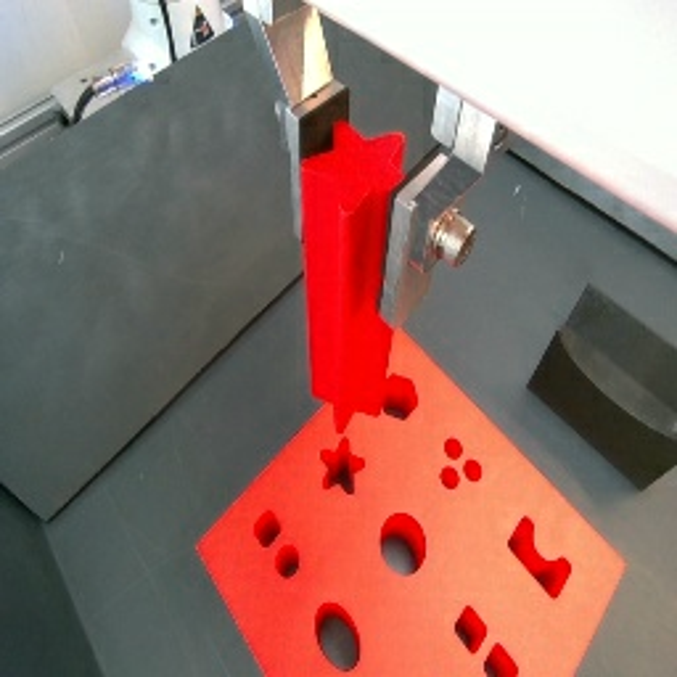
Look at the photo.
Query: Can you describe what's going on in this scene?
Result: A metal gripper is holding a long red star-shaped peg upright above a red plate with variously shaped holes cut through it. The plate rests on a dark grey surface, with a dark block to the right and a large grey panel to the left. Part of some white equipment with a cable shows in the upper left corner.
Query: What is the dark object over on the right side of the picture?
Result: It's a dark grey or black block with a curved, scooped-out face.
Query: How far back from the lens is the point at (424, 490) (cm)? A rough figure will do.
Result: 33 centimetres
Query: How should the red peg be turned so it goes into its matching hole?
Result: Line up its points with the hole's.
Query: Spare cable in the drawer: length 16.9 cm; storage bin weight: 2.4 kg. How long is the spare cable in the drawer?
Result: The spare cable in the drawer is 16.9 cm long.
